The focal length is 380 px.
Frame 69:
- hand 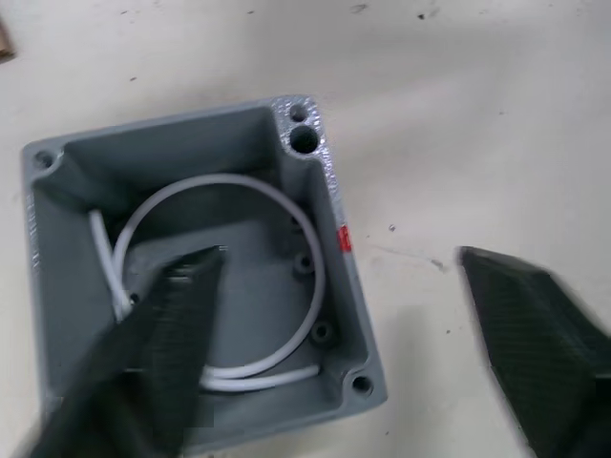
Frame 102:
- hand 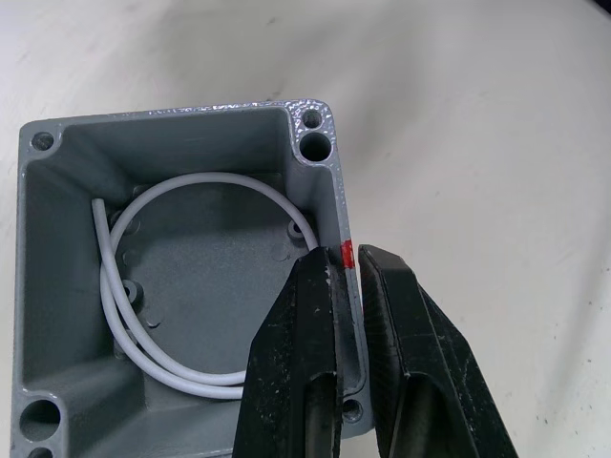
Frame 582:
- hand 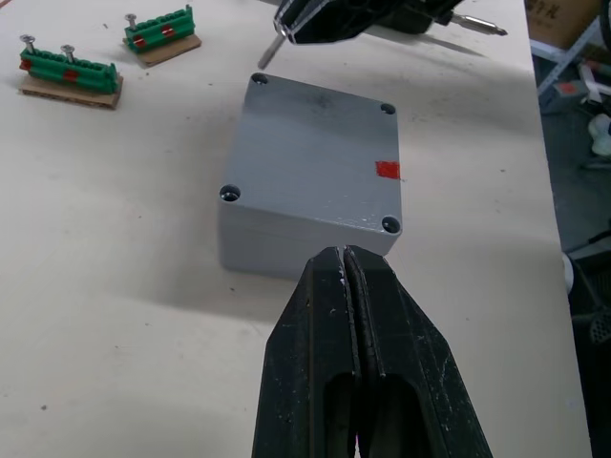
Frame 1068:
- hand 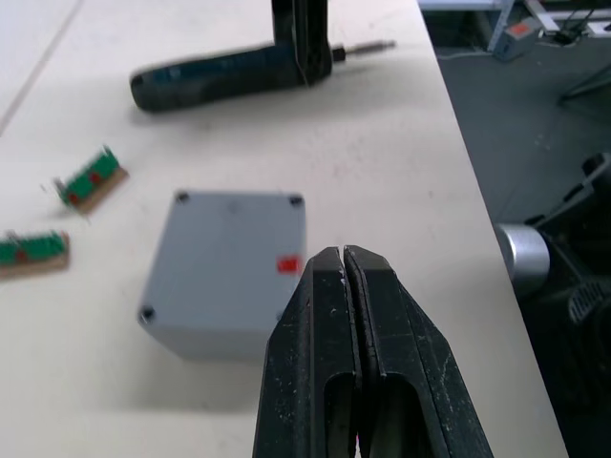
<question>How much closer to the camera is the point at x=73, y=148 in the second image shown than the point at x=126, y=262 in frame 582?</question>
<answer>8.9 cm</answer>
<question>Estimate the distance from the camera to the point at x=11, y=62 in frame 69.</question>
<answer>around 14.1 cm</answer>
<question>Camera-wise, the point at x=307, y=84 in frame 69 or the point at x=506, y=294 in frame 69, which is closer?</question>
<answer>the point at x=506, y=294 in frame 69</answer>
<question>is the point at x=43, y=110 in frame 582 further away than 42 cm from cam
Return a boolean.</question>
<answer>false</answer>
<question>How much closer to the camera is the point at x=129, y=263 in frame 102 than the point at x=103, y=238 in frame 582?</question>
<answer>6.8 cm</answer>
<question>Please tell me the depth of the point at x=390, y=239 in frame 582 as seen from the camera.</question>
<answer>around 14.9 cm</answer>
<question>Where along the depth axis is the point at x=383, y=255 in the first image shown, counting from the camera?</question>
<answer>around 13.3 cm</answer>
